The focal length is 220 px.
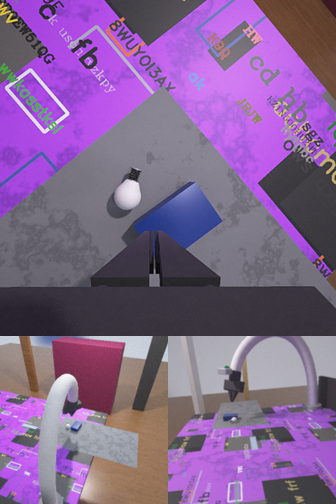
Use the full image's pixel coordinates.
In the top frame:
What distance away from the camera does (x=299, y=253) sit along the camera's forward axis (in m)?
0.238

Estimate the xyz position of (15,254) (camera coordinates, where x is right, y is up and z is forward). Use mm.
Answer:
(-143, -80, 197)

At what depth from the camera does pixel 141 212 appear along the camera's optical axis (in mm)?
216

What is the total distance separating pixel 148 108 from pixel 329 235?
9.11 inches

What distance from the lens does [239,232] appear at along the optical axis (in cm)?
23.0

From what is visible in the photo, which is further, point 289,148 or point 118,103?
point 289,148

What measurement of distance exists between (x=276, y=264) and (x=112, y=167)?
194 millimetres

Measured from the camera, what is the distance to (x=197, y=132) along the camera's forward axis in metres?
0.228

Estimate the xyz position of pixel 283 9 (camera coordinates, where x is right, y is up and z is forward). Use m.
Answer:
(0.496, 0.685, 0.990)

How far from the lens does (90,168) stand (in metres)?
0.210

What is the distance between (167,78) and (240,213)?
15.7 cm

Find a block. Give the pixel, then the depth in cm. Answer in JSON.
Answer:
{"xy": [181, 215], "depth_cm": 19.7}

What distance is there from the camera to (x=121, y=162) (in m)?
0.215

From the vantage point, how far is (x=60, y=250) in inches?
7.99

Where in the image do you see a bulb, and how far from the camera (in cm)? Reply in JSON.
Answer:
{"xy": [128, 191], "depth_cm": 19.2}

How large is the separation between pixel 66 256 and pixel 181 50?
23.5cm

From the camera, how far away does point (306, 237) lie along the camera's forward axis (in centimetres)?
24.1
